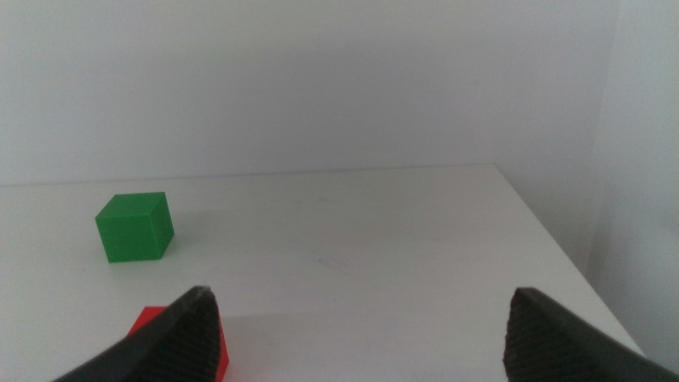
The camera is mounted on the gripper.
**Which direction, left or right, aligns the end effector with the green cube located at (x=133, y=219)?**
left

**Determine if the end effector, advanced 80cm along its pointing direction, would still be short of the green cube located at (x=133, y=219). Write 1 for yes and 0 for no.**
0

